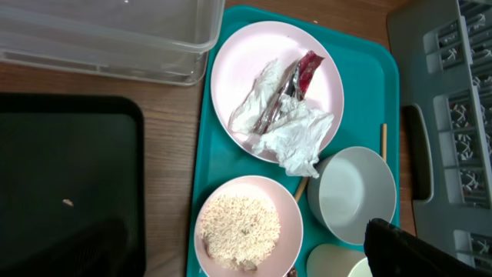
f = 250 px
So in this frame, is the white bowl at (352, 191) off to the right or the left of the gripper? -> right
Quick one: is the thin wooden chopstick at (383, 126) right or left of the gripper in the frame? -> right
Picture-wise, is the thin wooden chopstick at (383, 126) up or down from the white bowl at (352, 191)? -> up
